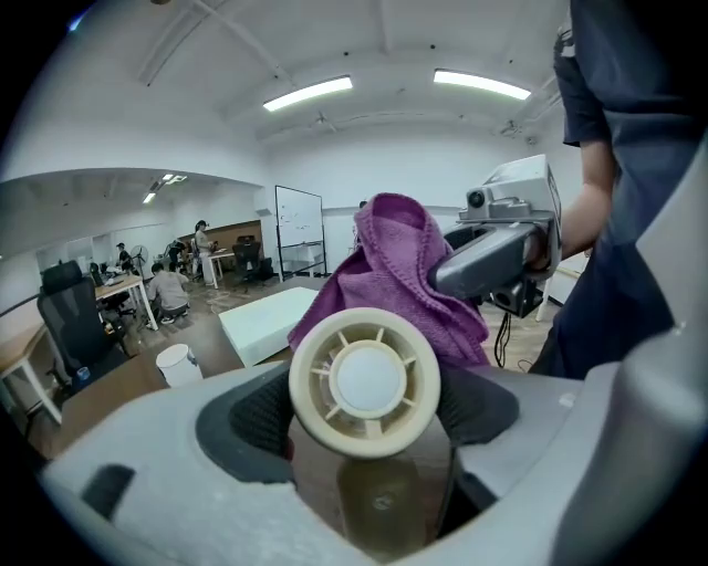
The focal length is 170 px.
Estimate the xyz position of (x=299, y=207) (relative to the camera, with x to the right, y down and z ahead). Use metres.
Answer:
(-1.015, -1.207, 2.583)

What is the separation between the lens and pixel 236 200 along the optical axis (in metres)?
3.332

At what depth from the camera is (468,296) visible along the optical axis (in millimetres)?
90

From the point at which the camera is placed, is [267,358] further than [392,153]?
No

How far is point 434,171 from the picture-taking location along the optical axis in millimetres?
2558

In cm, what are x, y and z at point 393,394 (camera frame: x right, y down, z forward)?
(1.4, 4.9, 6.2)

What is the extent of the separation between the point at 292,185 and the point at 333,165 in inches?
38.89

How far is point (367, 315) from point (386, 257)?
32 millimetres

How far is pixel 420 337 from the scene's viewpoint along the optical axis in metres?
0.075

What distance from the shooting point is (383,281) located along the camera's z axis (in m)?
0.091

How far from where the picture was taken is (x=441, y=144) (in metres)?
2.354

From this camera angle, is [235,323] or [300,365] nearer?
[300,365]

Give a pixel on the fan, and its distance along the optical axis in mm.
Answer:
(365,381), 64 mm

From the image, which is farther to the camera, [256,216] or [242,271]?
[256,216]

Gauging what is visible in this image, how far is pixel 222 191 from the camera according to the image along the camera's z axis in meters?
3.276

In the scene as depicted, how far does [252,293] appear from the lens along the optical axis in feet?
9.115

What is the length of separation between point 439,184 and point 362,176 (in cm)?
143.8

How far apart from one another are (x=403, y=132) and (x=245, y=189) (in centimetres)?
365.6
